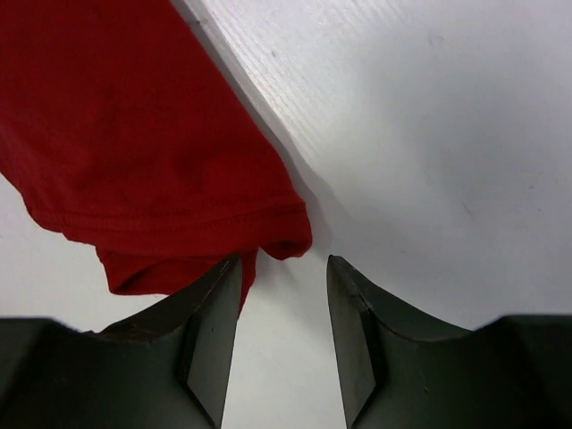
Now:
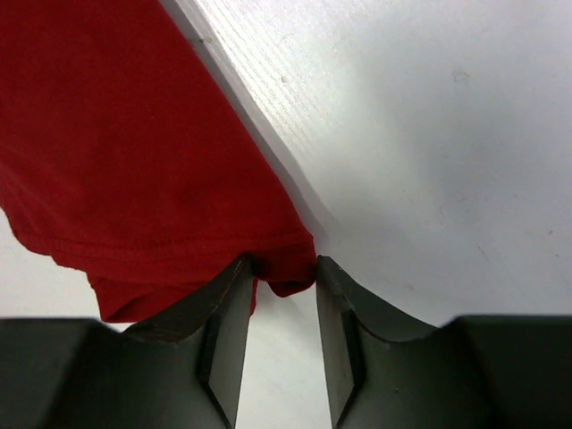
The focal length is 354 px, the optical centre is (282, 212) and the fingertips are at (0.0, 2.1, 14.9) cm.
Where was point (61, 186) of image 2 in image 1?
[69, 158]
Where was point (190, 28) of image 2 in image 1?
[188, 10]
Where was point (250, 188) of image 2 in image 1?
[246, 157]
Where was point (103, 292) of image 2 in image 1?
[110, 266]
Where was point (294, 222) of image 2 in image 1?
[286, 186]
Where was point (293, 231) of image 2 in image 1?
[285, 194]
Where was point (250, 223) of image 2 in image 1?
[247, 192]
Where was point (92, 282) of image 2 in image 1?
[101, 256]
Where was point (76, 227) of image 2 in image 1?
[83, 199]
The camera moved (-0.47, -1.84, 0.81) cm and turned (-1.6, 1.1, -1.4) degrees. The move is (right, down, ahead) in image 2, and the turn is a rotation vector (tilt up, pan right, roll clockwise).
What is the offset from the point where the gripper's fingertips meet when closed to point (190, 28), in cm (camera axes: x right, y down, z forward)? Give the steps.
In image 1: (188, 10)
Lens distortion: small
With the camera's turn undone = (188, 10) rotated by (1.6, -1.1, 1.4) degrees = (184, -7)
Parallax in y = -7 - 28 = -35 px
Pixels from centre = -7 - 212 = -219 px
Depth = (focal length * move down - pixels from centre * move ahead) / parallax = (354 * (-1.84) - (-219) * 0.81) / (-35) = (-651.36 - (-177.39)) / (-35) = -473.97 / (-35) = 13.5 cm
Right of the camera = (x - centre x) * depth / focal length = (190 - 282) * 13.5 / 354 = -3.5 cm
Down from the camera = (y - centre y) * depth / focal length = (28 - 212) * 13.5 / 354 = -7.0 cm
From the fingertips = (right, down, depth) - fingertips = (-3.5, -7.0, 13.5) - (0.0, 2.1, 14.9) = (-3.5, -9.1, -1.4) cm
Would the fingertips close on that exact spot? no
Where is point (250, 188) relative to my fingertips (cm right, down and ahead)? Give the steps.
In image 1: (246, 157)
Lens distortion: small
With the camera's turn undone = (246, 157) rotated by (1.6, -1.1, 1.4) degrees = (240, 146)
Parallax in y = 146 - 188 = -42 px
Pixels from centre = 146 - 212 = -66 px
Depth = (focal length * move down - pixels from centre * move ahead) / parallax = (354 * (-1.84) - (-66) * 0.81) / (-42) = (-651.36 - (-53.46)) / (-42) = -597.9 / (-42) = 14.2 cm
Right of the camera = (x - centre x) * depth / focal length = (250 - 282) * 14.2 / 354 = -1.3 cm
Down from the camera = (y - centre y) * depth / focal length = (188 - 212) * 14.2 / 354 = -1.0 cm
From the fingertips = (right, down, depth) - fingertips = (-1.3, -1.0, 14.2) - (0.0, 2.1, 14.9) = (-1.3, -3.1, -0.7) cm
Would the fingertips close on that exact spot? no
